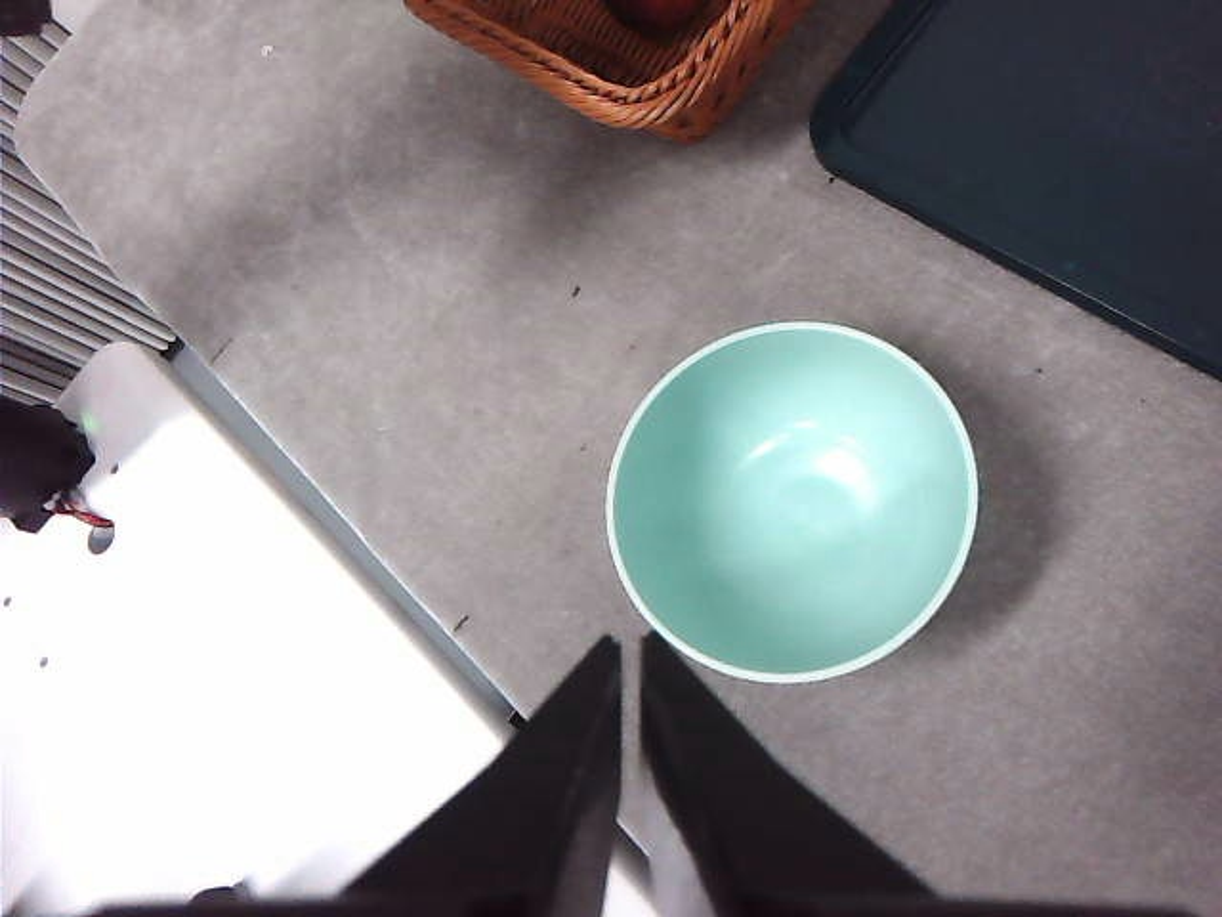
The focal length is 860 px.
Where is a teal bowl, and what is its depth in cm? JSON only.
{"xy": [791, 488], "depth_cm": 33.0}
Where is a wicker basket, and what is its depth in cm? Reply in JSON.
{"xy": [673, 86], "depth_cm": 33.3}
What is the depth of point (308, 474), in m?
0.422
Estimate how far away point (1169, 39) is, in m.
0.327
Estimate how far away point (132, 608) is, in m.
0.437
